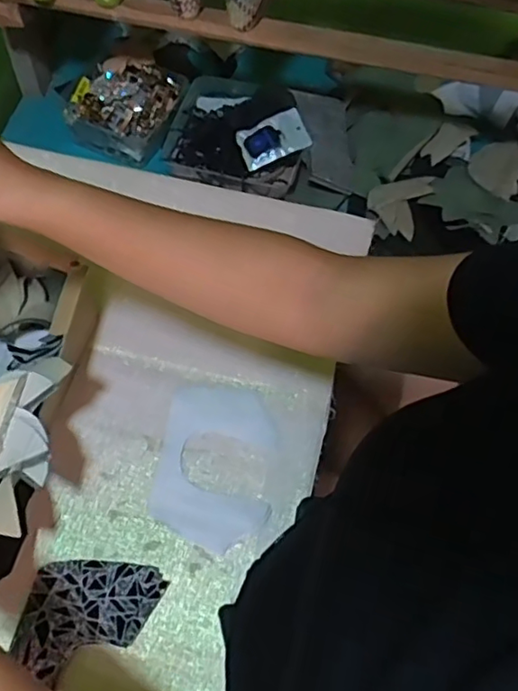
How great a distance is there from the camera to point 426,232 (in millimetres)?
895

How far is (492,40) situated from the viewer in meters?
1.022

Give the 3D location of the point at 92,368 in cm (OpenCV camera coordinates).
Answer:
(-17.9, 2.3, 63.8)

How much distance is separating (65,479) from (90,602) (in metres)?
0.114

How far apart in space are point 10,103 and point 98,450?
2.127 feet

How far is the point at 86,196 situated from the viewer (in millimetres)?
353

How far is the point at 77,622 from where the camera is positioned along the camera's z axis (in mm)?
530

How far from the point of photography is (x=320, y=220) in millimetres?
730

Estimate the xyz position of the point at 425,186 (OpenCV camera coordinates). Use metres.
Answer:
(0.252, -0.244, 0.917)

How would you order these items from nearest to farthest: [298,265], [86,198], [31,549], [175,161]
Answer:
[86,198] → [298,265] → [31,549] → [175,161]

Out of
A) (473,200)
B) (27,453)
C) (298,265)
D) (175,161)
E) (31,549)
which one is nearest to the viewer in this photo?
(298,265)

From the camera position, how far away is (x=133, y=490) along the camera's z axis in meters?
0.592

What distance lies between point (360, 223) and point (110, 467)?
0.403 m

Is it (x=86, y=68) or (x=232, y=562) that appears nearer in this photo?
(x=232, y=562)

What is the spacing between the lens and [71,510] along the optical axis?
57.9 centimetres

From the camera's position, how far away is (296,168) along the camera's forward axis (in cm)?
86.5

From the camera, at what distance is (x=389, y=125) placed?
92.8 cm

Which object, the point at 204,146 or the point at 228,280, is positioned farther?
the point at 204,146

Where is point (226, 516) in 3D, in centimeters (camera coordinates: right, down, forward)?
(-3.2, 16.1, 59.0)

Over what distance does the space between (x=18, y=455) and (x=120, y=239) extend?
0.219m

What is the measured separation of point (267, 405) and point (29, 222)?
1.171ft

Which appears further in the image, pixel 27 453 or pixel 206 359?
pixel 206 359

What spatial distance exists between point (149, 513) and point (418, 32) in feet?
2.992
